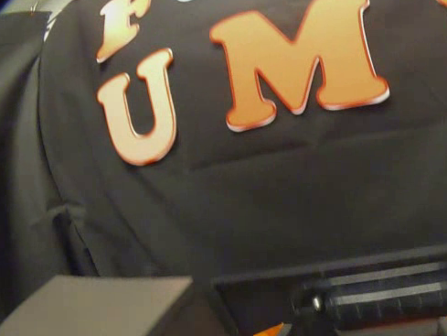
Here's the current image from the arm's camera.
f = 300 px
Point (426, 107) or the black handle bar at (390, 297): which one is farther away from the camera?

Point (426, 107).

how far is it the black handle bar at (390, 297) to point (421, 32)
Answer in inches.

Around 24.9in.

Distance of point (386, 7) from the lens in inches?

Around 20.8in.

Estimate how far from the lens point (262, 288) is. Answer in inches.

Around 10.5in.

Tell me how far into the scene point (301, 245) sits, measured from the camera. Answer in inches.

Around 27.9in.

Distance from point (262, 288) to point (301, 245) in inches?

Around 18.8in.

